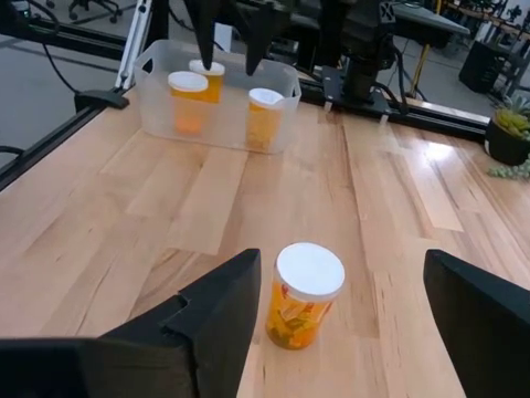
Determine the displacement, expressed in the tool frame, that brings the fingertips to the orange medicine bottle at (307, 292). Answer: 1.5 cm left, 7.2 cm down, 8.8 cm forward
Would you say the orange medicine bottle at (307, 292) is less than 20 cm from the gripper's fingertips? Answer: yep
